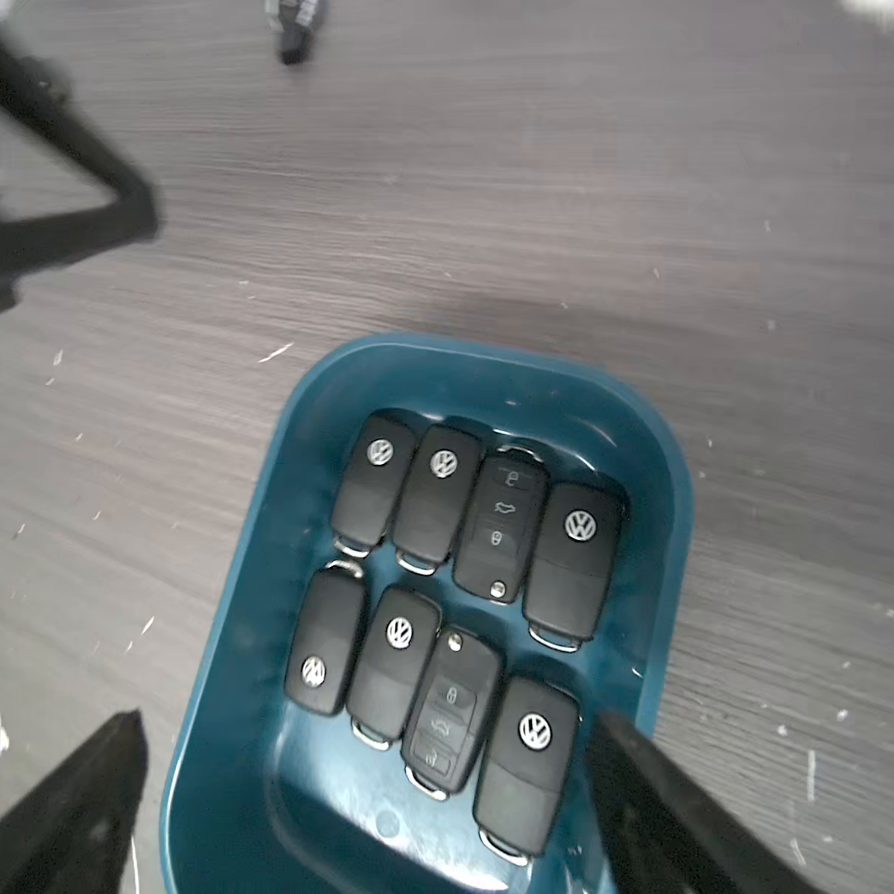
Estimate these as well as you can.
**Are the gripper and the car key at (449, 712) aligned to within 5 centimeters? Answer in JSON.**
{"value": false}

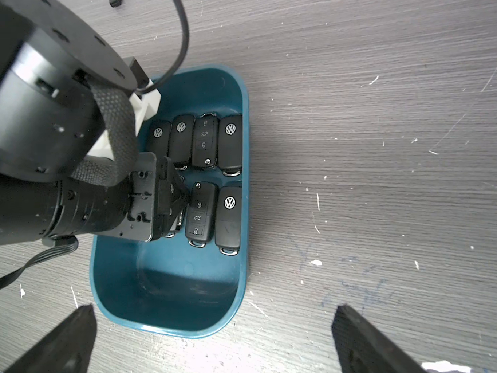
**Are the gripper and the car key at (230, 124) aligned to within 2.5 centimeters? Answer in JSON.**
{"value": true}

